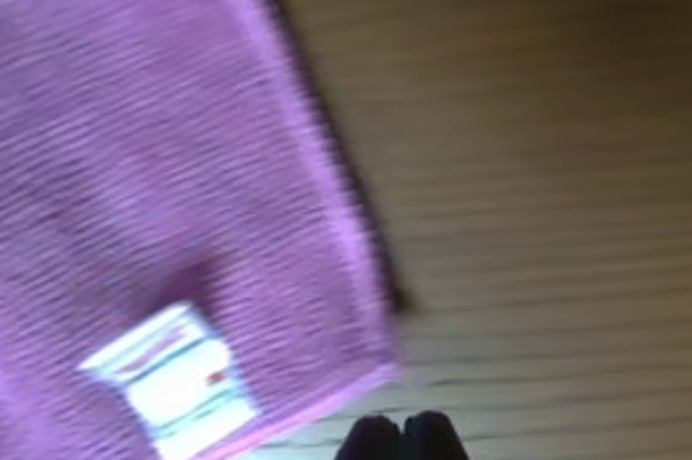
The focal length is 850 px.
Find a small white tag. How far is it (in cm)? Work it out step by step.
Position in the image: (163, 361)
Edge pixels: (134, 327), (210, 442)
Apparent span = √((210 − 134)² + (442 − 327)²) = 138 px
Physical span ≈ 2.8 cm
Depth = focal length × physical span ÷ apparent span = 850 × 2.8 ÷ 138 = 17.2 cm
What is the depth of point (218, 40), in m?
0.16
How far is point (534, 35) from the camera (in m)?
0.17
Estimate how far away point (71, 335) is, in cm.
16.8
